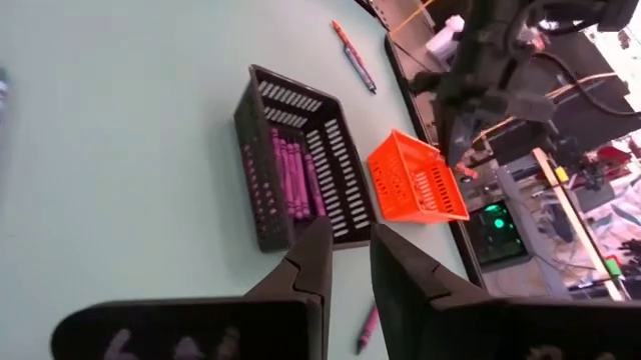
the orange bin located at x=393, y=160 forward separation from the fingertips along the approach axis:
0.283 meters
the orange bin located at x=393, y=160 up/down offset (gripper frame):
0.060 meters down
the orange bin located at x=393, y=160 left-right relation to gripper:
right
